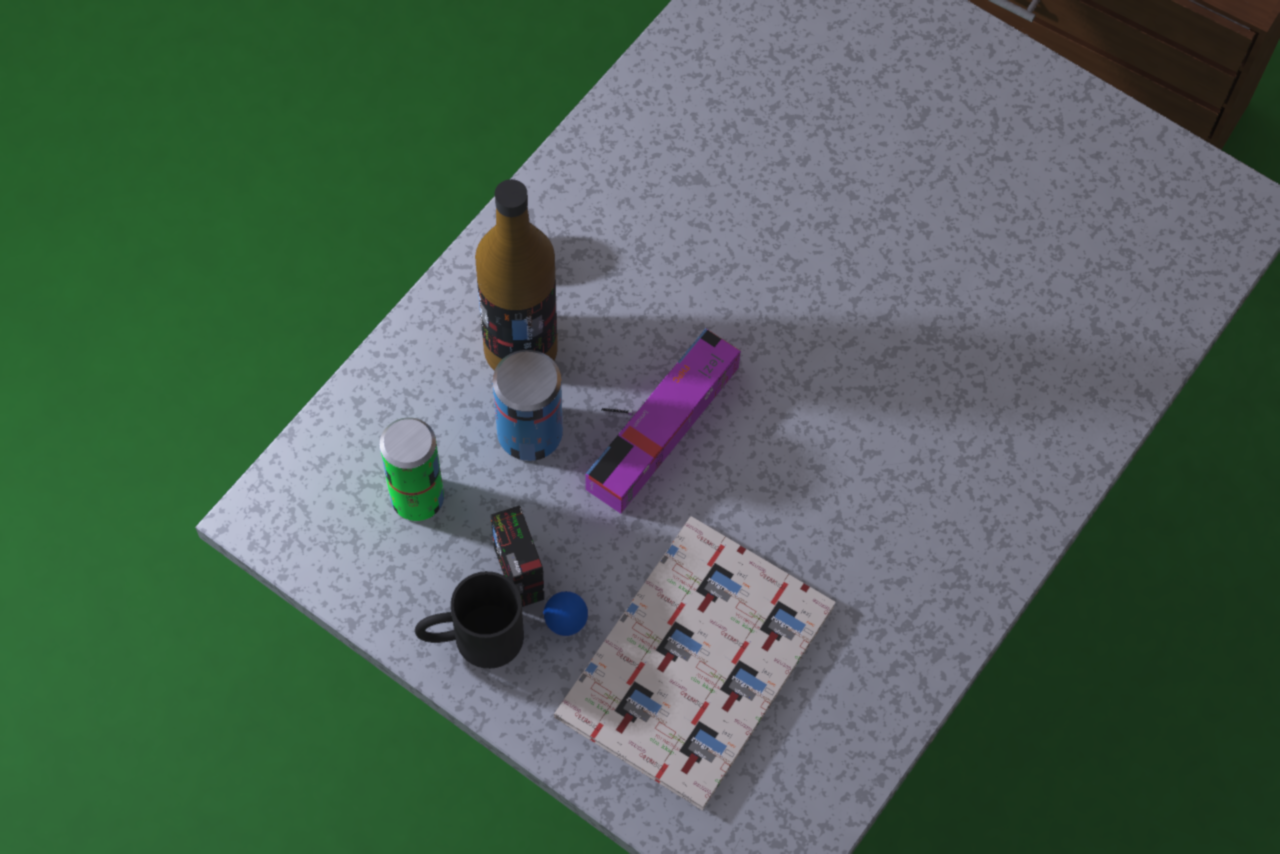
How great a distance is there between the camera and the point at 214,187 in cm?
309.5

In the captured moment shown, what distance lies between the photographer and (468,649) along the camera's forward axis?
211.1 centimetres

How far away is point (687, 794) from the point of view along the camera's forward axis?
2.081m

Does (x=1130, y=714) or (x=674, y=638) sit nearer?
(x=674, y=638)

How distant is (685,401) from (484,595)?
283 millimetres

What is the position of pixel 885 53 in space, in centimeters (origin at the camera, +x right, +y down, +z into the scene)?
(27.0, -41.1, 246.2)

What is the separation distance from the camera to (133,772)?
8.967 ft

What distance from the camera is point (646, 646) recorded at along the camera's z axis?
2.143 m

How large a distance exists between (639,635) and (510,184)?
452 mm

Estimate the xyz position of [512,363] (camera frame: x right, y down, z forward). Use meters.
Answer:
(-0.123, -0.061, 2.150)

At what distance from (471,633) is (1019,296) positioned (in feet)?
2.275

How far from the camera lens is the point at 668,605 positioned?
216.2 cm

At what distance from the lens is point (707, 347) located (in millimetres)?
2255

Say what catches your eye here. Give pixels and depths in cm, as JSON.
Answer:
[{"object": "book", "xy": [695, 662], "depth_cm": 213.7}, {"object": "bottle", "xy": [516, 280], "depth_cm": 210.2}]

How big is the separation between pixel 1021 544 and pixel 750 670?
12.02 inches

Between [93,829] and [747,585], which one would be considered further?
[93,829]

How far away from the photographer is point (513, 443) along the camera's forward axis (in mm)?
2206

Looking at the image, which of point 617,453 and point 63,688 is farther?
point 63,688
